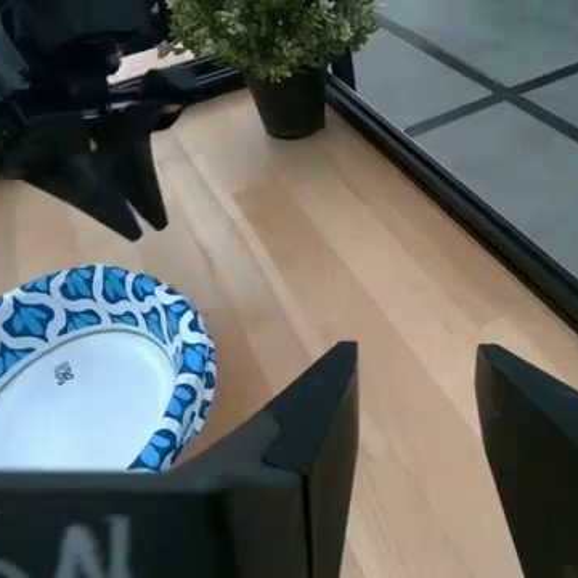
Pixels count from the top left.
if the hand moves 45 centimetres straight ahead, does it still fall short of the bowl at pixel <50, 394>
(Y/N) N
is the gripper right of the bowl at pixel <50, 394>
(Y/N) Y
